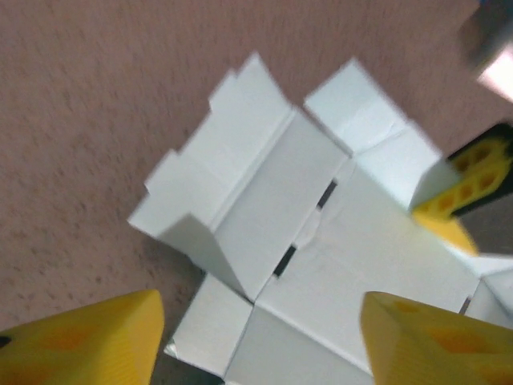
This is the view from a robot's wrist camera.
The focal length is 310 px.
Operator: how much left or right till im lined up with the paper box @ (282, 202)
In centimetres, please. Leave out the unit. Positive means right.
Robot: 1.1
